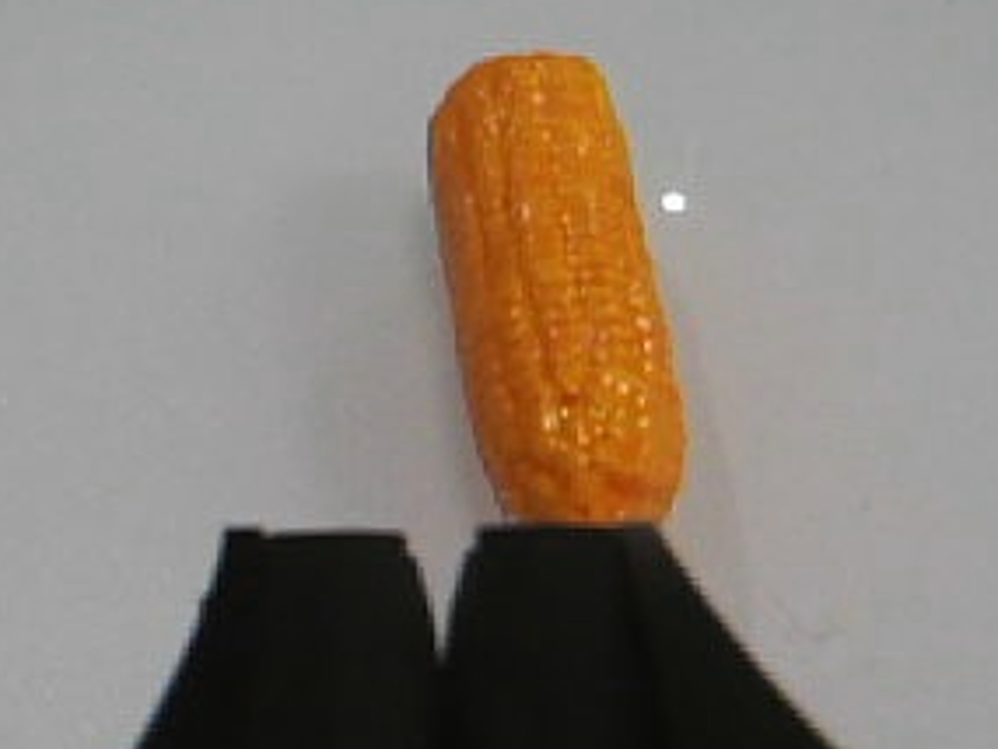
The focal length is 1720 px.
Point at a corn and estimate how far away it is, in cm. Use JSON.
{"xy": [548, 264], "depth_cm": 32.4}
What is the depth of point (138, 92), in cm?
46.9
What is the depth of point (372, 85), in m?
0.46
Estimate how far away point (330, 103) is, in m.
0.46
